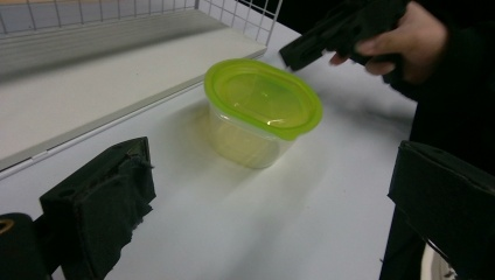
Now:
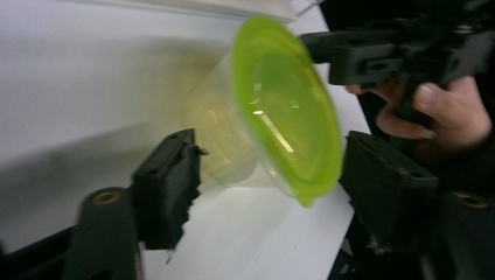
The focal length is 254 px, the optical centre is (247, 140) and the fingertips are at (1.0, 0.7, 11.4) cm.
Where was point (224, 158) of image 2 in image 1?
[251, 154]
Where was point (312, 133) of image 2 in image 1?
[290, 101]
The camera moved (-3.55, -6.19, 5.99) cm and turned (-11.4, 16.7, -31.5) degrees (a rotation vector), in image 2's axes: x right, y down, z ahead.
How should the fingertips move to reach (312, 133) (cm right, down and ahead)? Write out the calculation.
Same point in image 1: (290, 101)
Lens distortion: small
With the camera's turn undone = (290, 101) rotated by (11.4, -16.7, 31.5) degrees = (248, 60)
Disparity in y = 60 - 133 = -73 px
Pixels from centre = 60 - 140 = -80 px
Depth = (focal length × move down - pixels from centre × move ahead) / disparity = (254 × (-6.19) - (-80) × 5.99) / (-73) = (-1572.26 - (-479.2)) / (-73) = -1093.06 / (-73) = 15.0 cm
Right of the camera = (x - centre x) × depth / focal length = (312 - 247) × 15.0 / 254 = 3.8 cm
Down from the camera = (y - centre y) × depth / focal length = (133 - 140) × 15.0 / 254 = -0.4 cm
Offset = (right, down, depth) - fingertips = (3.8, -0.4, 15.0) - (1.0, 0.7, 11.4) = (2.8, -1.1, 3.6) cm
Would closing now pinch that exact spot? no
